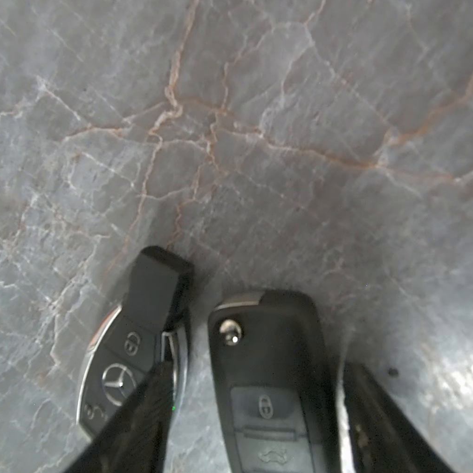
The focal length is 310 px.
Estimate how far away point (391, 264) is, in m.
0.090
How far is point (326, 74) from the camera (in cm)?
8.9
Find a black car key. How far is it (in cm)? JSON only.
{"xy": [264, 333], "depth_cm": 8.5}
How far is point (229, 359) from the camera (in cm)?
8.8
